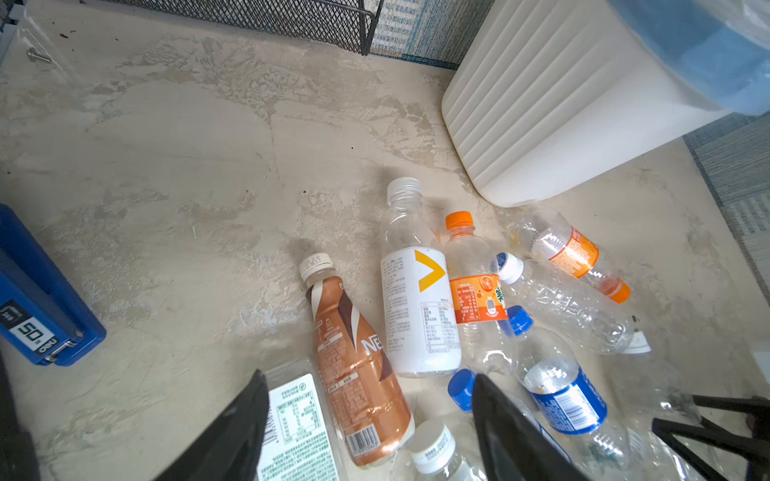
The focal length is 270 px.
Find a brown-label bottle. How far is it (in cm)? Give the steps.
Location: (358, 362)
Opposite edges: (318, 370), (381, 344)
Span in the image = sqrt((381 - 318)^2 + (370 - 344)^2) = 68 px
Real span: about 5.6 cm
Depth = focal length * real span / span in the image = 270 * 5.6 / 68 = 22.2 cm
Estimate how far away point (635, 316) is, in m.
0.387
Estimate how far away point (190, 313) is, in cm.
24.3
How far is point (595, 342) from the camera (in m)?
0.310
